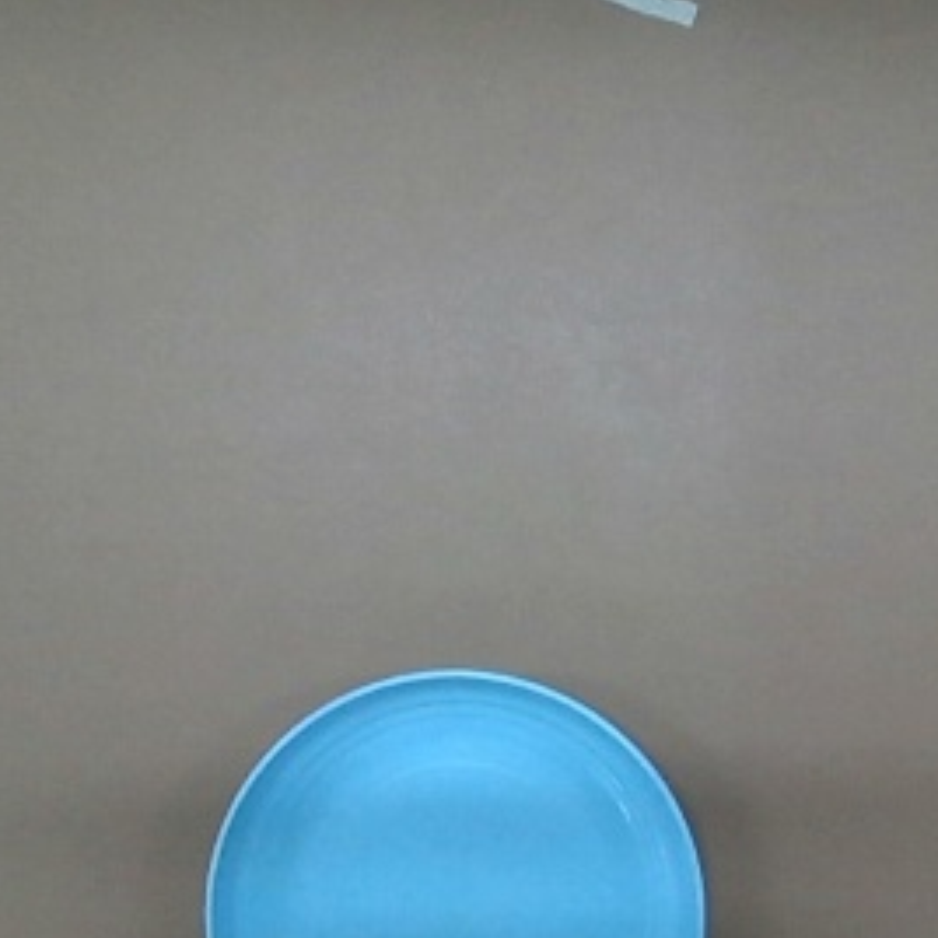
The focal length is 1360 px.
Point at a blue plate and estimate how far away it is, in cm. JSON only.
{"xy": [453, 869], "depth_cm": 55.4}
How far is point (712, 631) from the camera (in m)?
0.557
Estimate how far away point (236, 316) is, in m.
0.553
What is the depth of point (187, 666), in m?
0.558
